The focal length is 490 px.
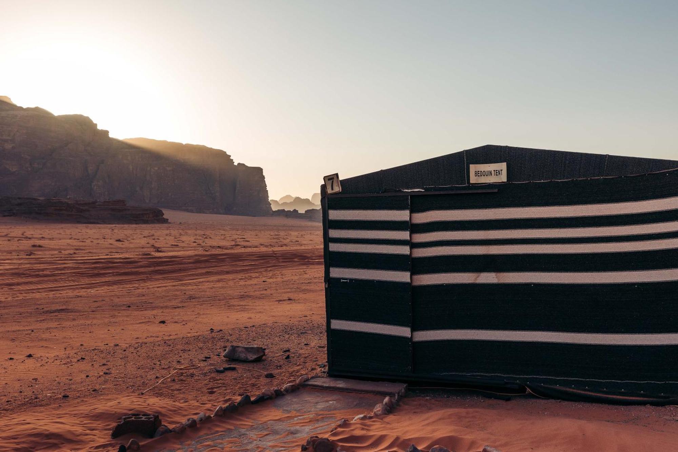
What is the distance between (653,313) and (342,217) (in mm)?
3636

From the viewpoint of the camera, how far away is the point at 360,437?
4.35m

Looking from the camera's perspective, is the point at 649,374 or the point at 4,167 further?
the point at 4,167

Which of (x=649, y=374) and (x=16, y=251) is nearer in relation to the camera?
(x=649, y=374)

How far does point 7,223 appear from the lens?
43.2m

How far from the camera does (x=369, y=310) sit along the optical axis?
621 cm

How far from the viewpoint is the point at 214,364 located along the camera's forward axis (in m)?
7.53

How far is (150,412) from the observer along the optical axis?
17.8 ft

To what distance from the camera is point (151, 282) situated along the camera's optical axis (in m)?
16.0

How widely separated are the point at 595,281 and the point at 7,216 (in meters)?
54.6

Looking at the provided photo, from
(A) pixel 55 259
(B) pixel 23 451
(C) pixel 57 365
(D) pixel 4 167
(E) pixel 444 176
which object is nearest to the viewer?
(B) pixel 23 451

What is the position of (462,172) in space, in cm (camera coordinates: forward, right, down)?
(589, 149, -65)

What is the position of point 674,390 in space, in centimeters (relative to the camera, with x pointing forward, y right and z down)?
(506, 346, 169)

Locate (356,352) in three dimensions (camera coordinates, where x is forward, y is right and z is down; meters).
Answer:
(6.32, 0.22, 1.63)

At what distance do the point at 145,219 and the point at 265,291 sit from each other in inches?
1799

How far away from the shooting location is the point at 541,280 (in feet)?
18.1

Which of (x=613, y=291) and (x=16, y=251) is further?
(x=16, y=251)

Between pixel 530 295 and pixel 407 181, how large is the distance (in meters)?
1.96

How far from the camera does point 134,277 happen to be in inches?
660

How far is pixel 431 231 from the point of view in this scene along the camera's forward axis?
5.96 metres

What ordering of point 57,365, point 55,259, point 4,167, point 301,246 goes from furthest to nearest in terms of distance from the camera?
point 4,167
point 301,246
point 55,259
point 57,365

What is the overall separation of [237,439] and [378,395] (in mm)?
1779

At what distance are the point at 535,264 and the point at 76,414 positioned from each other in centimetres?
540
